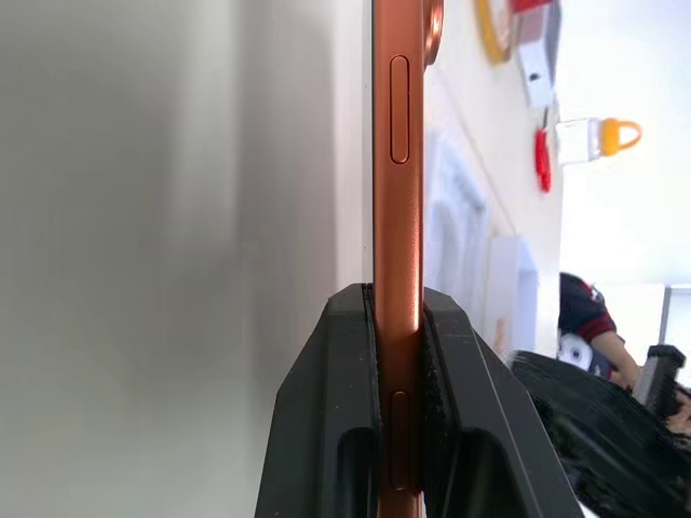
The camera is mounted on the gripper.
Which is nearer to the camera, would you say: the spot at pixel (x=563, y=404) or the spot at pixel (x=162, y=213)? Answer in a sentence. The spot at pixel (x=162, y=213) is the nearer one.
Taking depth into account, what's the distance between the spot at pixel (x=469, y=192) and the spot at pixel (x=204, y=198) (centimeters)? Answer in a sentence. I'd say 24.9 centimetres.
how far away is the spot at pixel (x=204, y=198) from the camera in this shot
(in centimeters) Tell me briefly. About 12.0 centimetres.
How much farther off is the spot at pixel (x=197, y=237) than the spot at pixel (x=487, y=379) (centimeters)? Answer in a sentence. It's 5.3 centimetres farther away.
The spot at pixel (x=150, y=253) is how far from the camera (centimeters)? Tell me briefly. Looks like 10.4 centimetres.
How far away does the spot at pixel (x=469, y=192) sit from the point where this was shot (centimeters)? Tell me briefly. Roughly 32.7 centimetres.
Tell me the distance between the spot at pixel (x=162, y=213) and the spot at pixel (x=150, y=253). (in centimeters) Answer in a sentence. My estimate is 1.1 centimetres.
